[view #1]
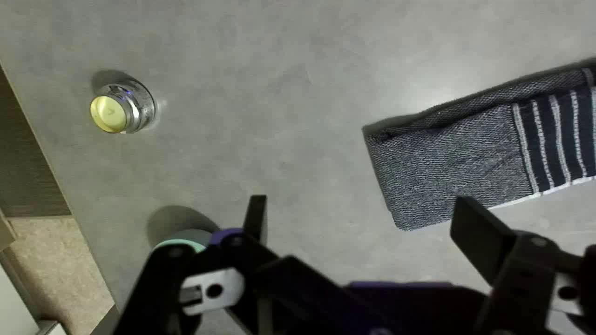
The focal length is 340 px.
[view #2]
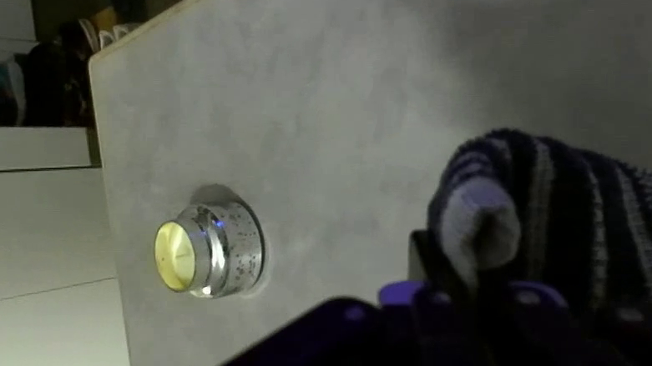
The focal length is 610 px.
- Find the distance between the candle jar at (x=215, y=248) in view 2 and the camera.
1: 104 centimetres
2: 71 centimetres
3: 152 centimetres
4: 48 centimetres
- 4
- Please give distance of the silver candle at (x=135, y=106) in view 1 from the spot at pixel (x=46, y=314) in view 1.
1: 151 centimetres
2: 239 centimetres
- 2
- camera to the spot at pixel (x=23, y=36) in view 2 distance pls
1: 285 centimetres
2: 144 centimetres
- 1
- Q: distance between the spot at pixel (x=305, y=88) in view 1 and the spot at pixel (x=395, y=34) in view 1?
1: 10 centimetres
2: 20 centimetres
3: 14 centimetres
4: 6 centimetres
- 3
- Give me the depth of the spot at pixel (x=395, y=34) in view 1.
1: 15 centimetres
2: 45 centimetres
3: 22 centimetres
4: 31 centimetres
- 2
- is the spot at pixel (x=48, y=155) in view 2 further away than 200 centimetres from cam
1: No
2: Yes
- 2
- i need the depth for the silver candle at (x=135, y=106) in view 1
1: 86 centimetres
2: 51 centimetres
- 2
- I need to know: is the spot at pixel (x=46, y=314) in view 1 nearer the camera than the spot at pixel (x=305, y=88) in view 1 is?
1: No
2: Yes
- 1
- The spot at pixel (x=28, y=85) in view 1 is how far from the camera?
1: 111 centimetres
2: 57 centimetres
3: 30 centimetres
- 2
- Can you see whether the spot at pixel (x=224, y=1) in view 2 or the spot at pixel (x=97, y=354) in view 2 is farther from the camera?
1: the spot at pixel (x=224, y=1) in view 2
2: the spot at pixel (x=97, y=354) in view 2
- 2
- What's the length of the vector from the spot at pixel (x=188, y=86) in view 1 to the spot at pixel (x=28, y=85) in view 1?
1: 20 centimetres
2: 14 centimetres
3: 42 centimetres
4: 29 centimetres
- 4
